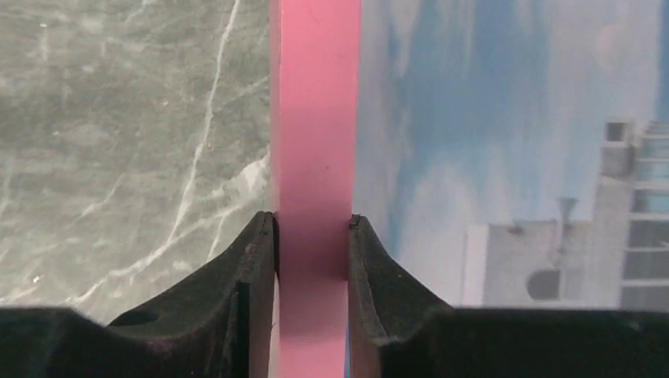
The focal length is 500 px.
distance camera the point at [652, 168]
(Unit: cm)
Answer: 24.8
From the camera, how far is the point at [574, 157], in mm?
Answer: 243
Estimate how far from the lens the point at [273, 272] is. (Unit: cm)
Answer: 12.8
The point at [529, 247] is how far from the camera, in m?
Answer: 0.253
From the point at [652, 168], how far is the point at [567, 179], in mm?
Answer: 44
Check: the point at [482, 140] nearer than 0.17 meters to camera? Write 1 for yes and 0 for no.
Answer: 0
